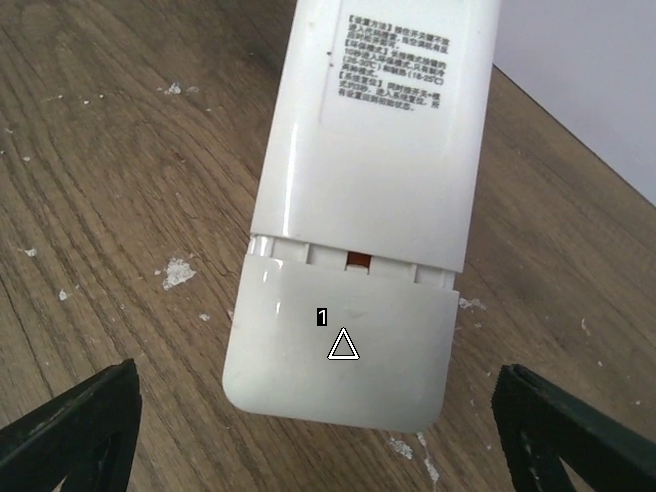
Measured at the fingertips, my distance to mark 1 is 0.013 metres.
